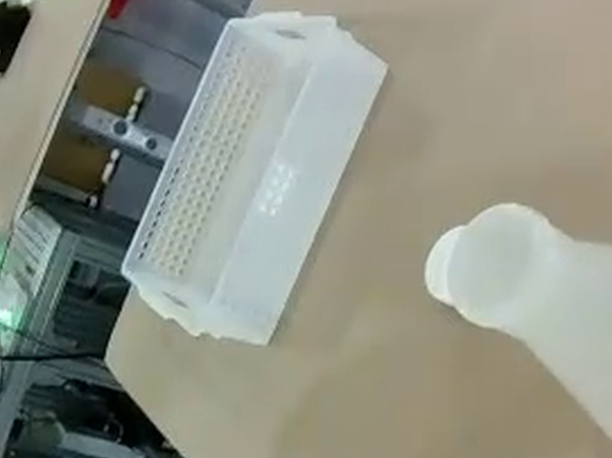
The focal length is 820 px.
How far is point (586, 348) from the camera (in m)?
0.303
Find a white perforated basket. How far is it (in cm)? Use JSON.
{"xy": [249, 120], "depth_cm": 84.7}
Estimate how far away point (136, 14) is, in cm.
392.9
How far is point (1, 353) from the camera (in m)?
1.922
